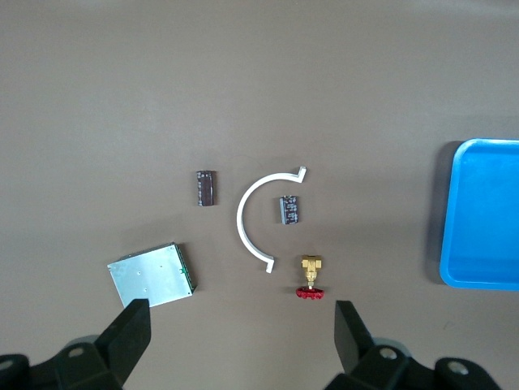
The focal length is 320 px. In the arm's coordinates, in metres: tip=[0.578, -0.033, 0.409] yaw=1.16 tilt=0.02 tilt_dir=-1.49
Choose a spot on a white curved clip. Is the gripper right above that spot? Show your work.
White curved clip: pixel (298, 178)
Spot straight below the gripper: (261, 210)
Offset right in the picture ≈ 0.065 m
Offset up in the picture ≈ 0.058 m
Picture right, in the arm's axes = (cos(yaw), sin(yaw)) = (cos(1.16), sin(1.16)) = (0.399, 0.917)
Picture up, in the arm's axes = (-sin(yaw), cos(yaw)) = (-0.917, 0.399)
Move = offset right × picture right + offset up × picture up = 0.065 × (0.399, 0.917) + 0.058 × (-0.917, 0.399) = (-0.027, 0.083) m
Target = tip + move = (0.578, -0.033) + (-0.027, 0.083) = (0.551, 0.050) m
Length of the move = √((-0.027)² + 0.083²) = 0.087 m
Lined up (within 0.02 m)? 0.087 ≥ 0.02, so no
